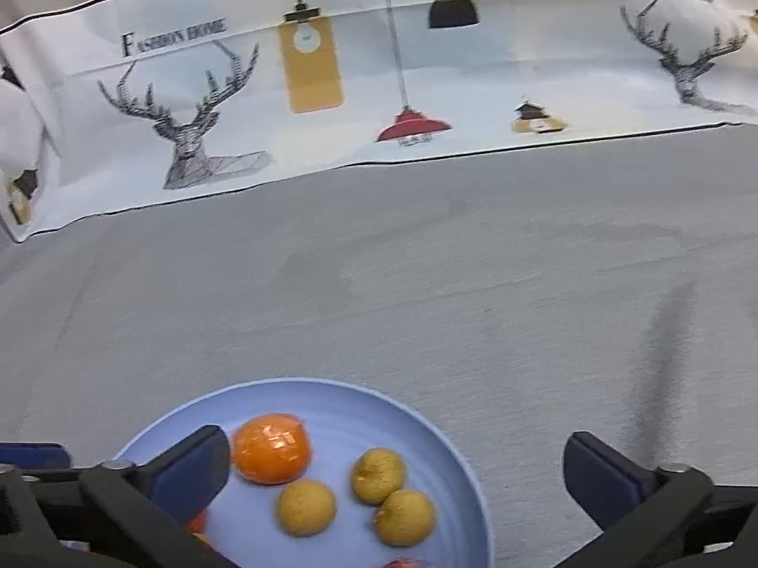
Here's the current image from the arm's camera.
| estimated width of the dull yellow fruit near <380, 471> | 2.8 centimeters |
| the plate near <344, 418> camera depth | 27.7 centimeters |
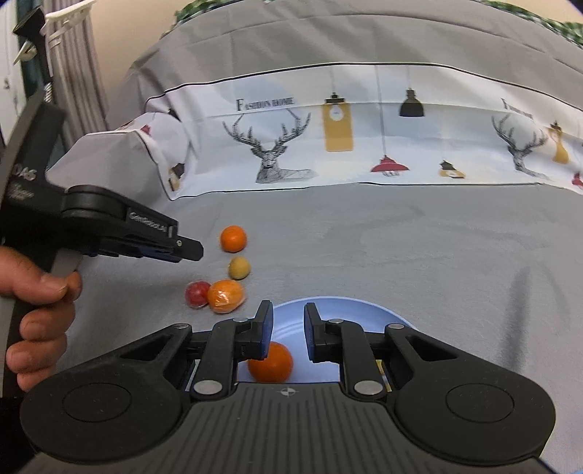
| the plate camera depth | 24.3 centimeters |
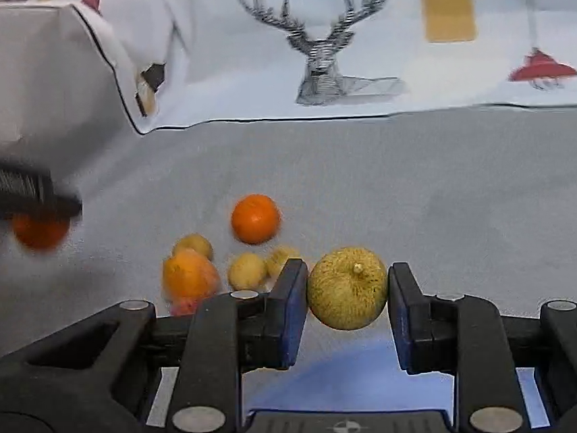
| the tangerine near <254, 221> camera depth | 36.9 centimeters |
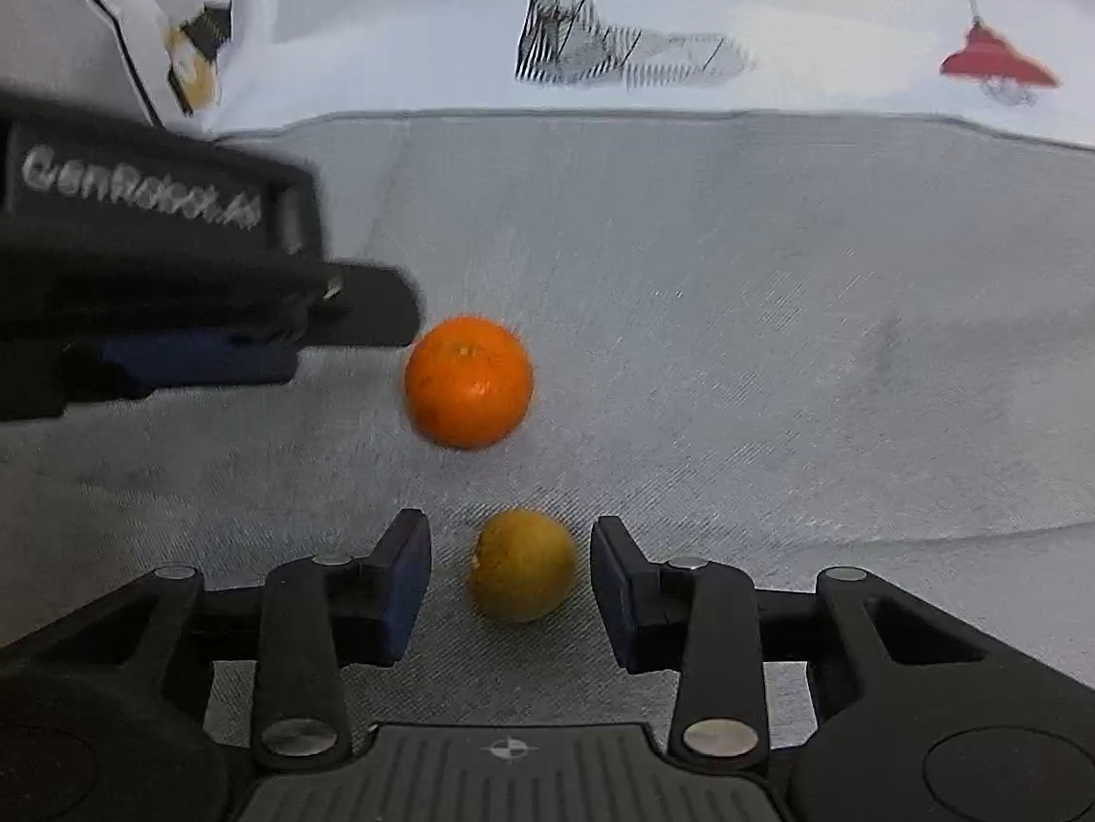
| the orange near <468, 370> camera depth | 19.9 centimeters |
